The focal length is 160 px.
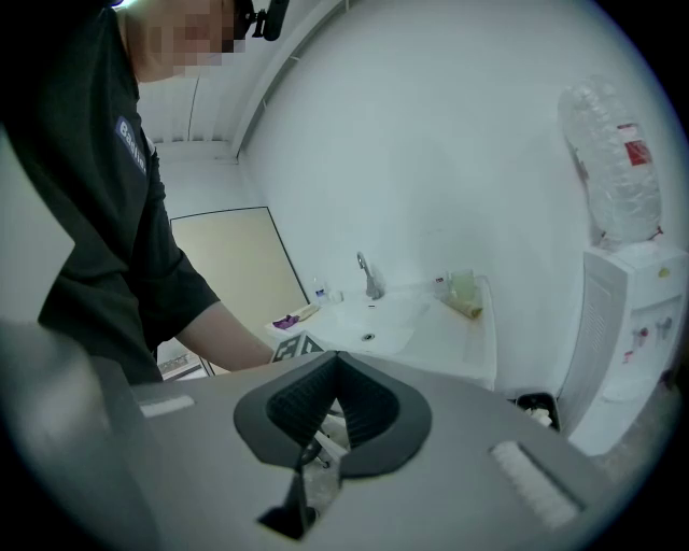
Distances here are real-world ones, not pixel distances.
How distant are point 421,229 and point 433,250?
10.2 centimetres

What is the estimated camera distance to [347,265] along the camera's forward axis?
0.98m

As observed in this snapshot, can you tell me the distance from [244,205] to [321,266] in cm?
117.1

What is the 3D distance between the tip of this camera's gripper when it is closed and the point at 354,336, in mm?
731

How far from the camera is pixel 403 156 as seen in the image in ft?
1.97

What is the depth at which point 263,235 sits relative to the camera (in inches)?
51.48

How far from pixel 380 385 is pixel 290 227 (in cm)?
134.7

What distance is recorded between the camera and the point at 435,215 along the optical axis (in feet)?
1.96

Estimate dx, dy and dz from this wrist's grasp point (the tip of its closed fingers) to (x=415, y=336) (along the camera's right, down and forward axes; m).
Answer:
(0.210, 0.133, 0.322)

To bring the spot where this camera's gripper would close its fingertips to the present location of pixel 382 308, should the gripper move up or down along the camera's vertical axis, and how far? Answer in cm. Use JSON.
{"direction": "down", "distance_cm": 12.1}

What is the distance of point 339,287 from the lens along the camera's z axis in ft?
3.54

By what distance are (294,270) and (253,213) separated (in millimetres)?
639

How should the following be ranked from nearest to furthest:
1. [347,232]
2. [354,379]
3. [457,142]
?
1. [354,379]
2. [457,142]
3. [347,232]

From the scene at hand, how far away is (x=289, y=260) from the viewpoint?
1.39m

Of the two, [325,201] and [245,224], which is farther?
[245,224]

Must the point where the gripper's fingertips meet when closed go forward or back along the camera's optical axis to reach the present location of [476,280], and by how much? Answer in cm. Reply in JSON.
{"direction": "forward", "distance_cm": 42.3}

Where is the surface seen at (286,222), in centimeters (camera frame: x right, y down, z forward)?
(-47.9, -41.3, 127.8)

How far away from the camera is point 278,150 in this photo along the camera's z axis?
110.8 cm

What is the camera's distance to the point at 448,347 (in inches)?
12.87

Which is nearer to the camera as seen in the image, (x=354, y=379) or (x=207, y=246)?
(x=354, y=379)

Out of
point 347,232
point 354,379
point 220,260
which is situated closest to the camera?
point 354,379

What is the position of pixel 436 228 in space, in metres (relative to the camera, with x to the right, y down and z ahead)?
(0.381, -0.179, 0.609)

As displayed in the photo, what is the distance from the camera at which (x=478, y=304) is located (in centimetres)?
39.9

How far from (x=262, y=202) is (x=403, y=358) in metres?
1.76

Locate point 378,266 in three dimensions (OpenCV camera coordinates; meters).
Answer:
(0.179, -0.029, 0.843)

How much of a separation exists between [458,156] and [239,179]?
79.71 inches
